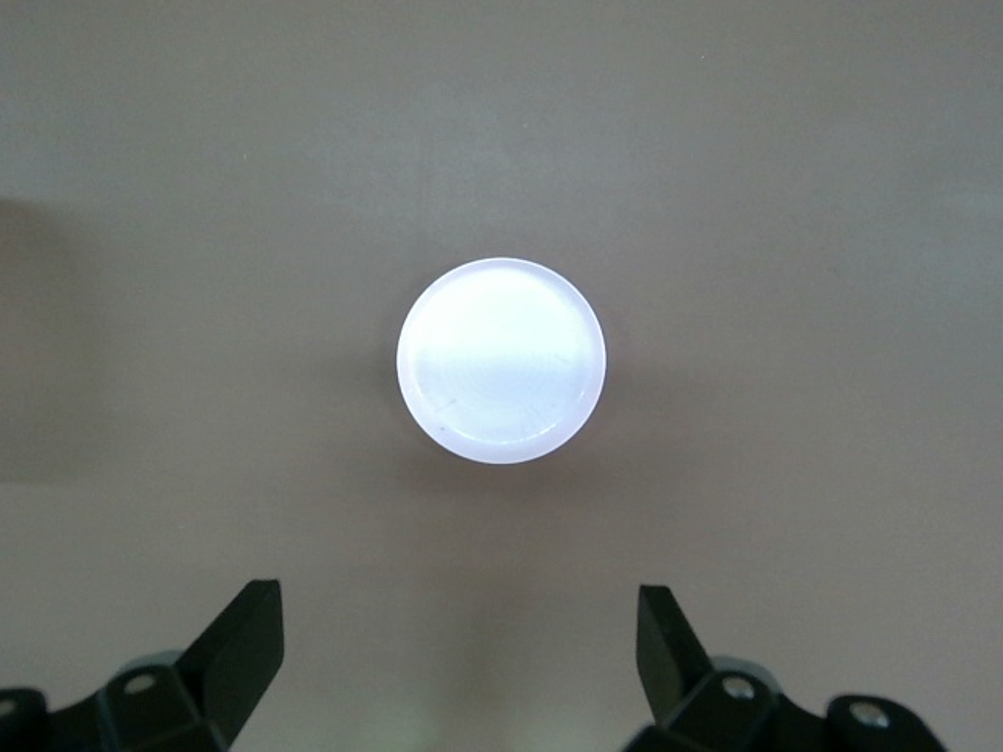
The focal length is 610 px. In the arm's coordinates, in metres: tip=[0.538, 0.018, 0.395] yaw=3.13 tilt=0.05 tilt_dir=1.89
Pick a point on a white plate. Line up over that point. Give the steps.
White plate: at (499, 348)
Spot straight below the gripper: (481, 373)
Offset right in the image ≈ 0.016 m
Offset up in the image ≈ 0.023 m
Image right, in the arm's axes = (cos(yaw), sin(yaw)) = (cos(3.13), sin(3.13)) = (-1.000, 0.012)
Image up, in the arm's axes = (-sin(yaw), cos(yaw)) = (-0.012, -1.000)
Move = offset right × image right + offset up × image up = 0.016 × (-1.000, 0.012) + 0.023 × (-0.012, -1.000) = (-0.016, -0.023) m
Target = tip + move = (0.538, 0.018) + (-0.016, -0.023) = (0.522, -0.005) m
Length of the move = √((-0.016)² + (-0.023)²) = 0.028 m
Already lined up (within 0.02 m)? 0.028 ≥ 0.02, so no
